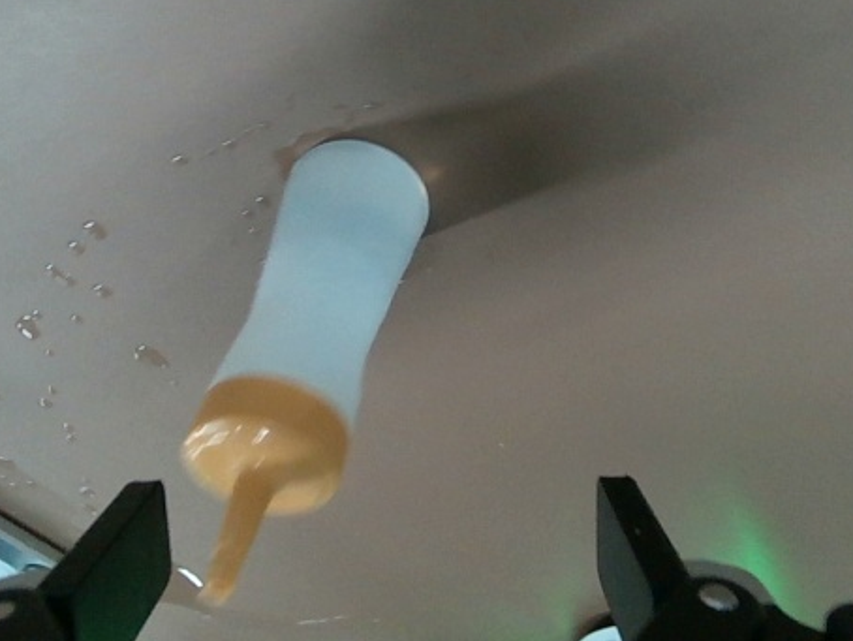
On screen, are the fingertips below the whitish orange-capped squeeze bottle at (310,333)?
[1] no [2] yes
[2]
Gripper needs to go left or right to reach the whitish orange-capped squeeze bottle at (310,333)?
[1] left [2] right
[1]
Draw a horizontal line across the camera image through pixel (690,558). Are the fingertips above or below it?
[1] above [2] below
[1]
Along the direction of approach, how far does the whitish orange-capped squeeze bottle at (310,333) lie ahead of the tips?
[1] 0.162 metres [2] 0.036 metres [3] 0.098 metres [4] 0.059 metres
[3]
